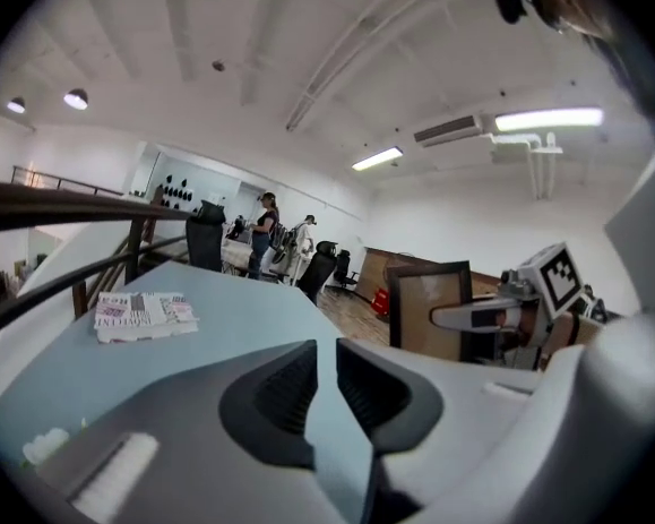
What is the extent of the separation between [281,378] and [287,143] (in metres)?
4.199

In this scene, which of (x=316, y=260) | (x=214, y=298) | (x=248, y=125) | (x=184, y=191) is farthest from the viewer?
(x=184, y=191)

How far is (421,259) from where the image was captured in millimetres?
3104

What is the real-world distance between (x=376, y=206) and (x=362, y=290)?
7.414 ft

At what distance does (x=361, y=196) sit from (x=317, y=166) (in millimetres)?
1416

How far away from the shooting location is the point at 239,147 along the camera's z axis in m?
2.790

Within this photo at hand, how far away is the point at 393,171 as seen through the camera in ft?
11.488

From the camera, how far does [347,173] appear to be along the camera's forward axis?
13.190 feet

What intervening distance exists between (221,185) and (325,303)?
420.7 centimetres

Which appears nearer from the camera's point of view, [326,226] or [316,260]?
[316,260]

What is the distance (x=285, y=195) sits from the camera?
3511 mm

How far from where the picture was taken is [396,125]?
7.459 ft

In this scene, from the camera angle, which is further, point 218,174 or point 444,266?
point 218,174

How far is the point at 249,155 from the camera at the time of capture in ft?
9.618

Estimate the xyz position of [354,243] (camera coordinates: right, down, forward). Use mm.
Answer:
(730, -485, 4514)

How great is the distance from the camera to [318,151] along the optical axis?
139.82 inches

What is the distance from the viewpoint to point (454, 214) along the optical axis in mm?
2653

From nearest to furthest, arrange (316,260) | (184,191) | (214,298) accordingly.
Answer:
(214,298) → (316,260) → (184,191)

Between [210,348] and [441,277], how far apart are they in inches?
18.57

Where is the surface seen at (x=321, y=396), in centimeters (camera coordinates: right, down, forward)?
(-0.9, 28.3, 30.5)

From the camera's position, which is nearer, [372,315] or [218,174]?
[372,315]

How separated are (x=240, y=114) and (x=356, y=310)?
4.752 m

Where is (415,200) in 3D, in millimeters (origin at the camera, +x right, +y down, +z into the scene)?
(1955, -1334, 3407)
